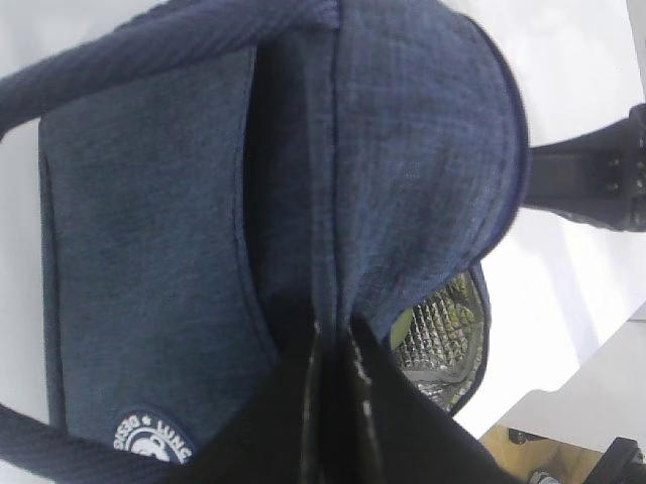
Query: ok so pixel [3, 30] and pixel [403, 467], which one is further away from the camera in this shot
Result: Pixel [3, 30].
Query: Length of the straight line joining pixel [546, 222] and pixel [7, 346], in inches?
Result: 18.3in.
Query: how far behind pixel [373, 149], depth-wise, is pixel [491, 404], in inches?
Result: 12.9in.
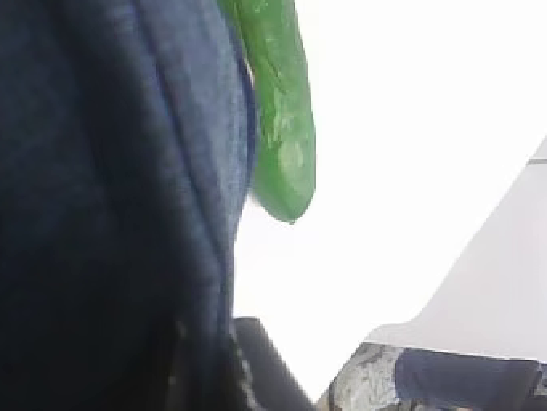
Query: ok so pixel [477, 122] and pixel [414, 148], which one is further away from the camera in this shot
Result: Pixel [477, 122].
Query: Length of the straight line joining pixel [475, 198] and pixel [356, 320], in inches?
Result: 6.9in.
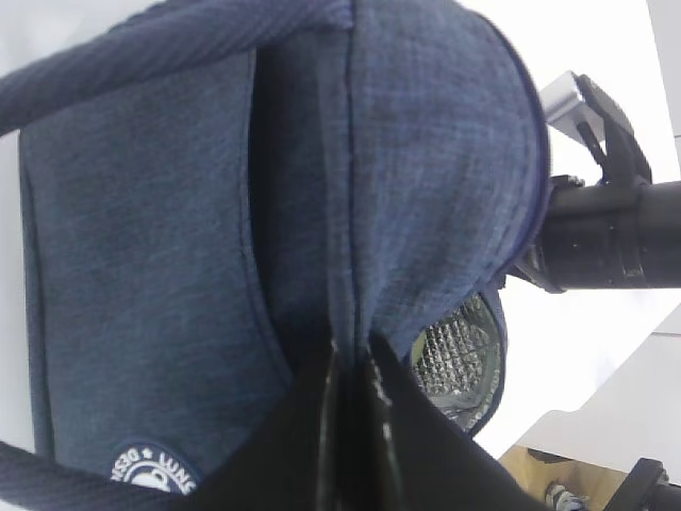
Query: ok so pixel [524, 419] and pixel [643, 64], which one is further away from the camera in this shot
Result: Pixel [643, 64].
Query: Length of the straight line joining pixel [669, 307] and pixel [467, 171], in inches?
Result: 26.5in.
